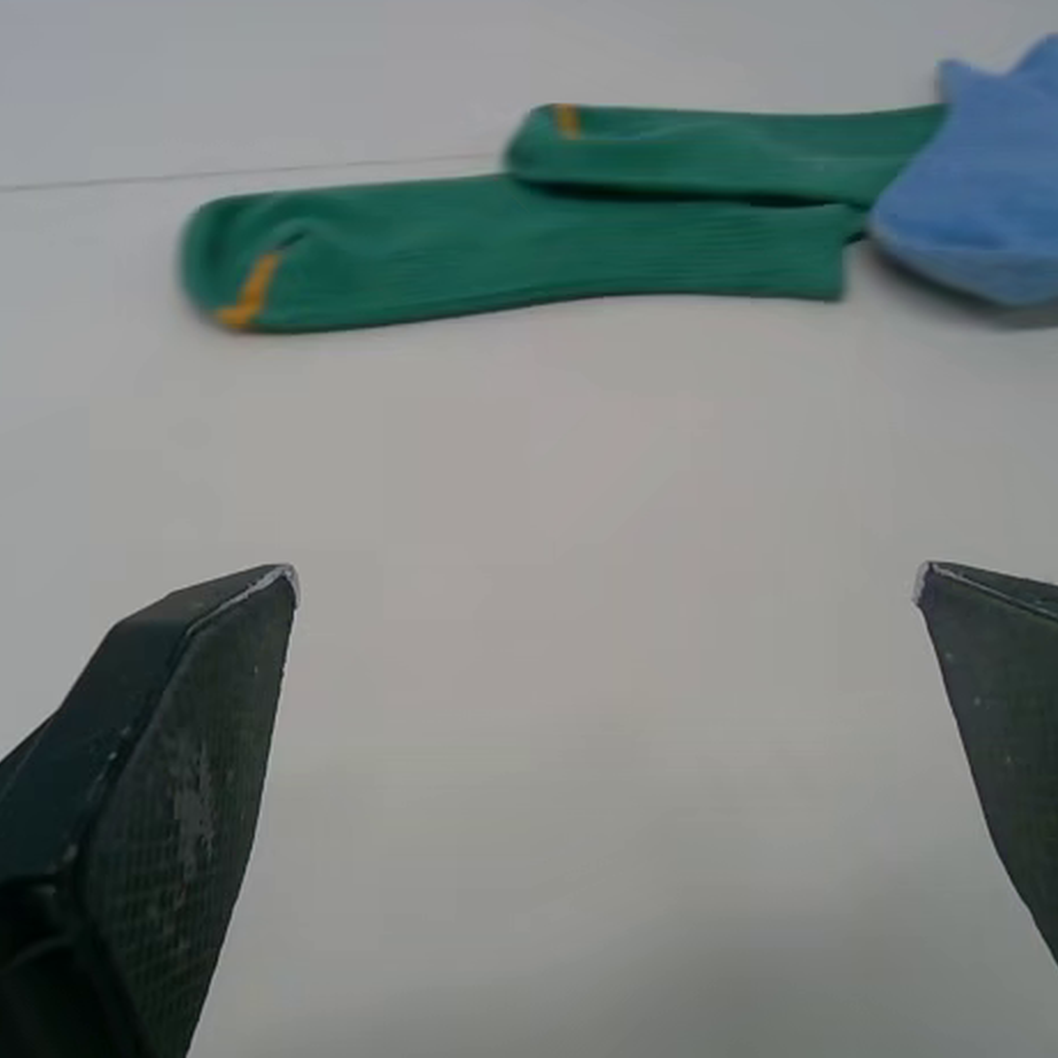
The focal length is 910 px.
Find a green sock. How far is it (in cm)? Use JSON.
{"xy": [797, 157], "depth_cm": 32.5}
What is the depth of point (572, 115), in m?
0.34
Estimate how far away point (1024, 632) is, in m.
0.08
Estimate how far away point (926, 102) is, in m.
0.39
